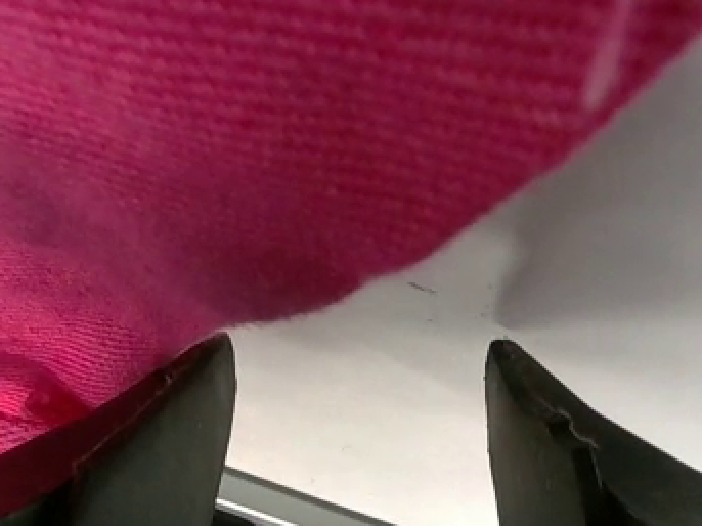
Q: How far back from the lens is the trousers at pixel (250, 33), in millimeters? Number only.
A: 70
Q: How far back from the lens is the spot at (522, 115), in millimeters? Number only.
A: 73
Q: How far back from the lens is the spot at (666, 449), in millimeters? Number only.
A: 176
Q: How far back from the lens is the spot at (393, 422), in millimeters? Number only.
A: 200
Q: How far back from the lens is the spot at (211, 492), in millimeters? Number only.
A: 132
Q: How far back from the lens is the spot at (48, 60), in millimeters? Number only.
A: 79
